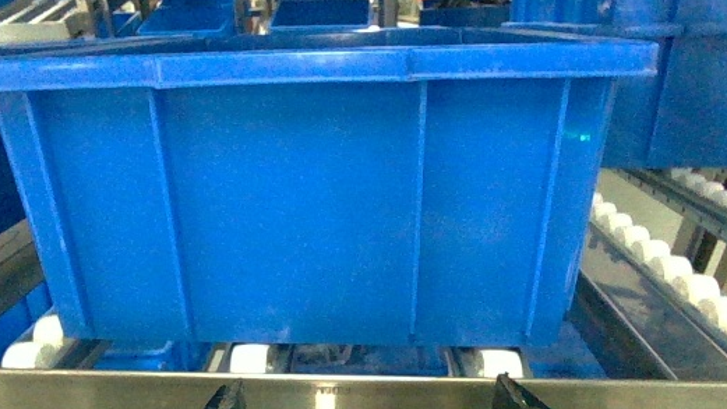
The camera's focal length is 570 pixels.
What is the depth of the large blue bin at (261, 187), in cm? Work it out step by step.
Physical span ≈ 30.8 cm
Edge pixels: (20, 187), (592, 187)
Span in the image = 592 - 20 = 572 px
Distance = focal length · physical span / span in the image = 570 · 30.8 / 572 = 30.7 cm
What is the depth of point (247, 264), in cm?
32.1
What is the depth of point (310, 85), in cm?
27.1
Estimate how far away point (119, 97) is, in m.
0.283
